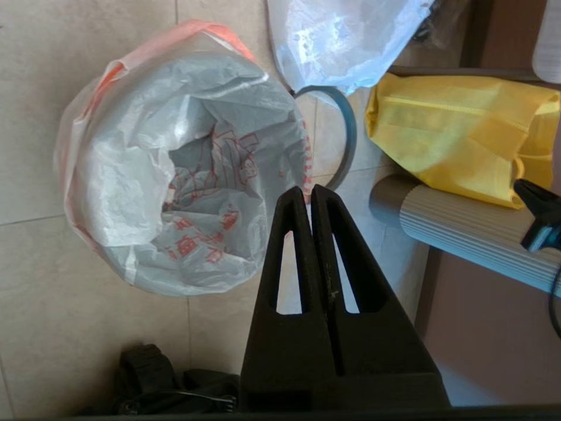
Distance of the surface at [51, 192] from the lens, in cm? ~54.2 cm
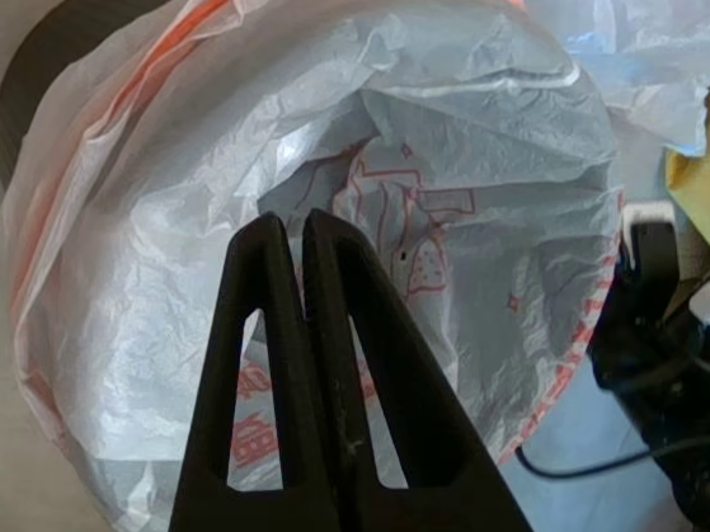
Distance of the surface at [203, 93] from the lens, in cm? ~24.5 cm
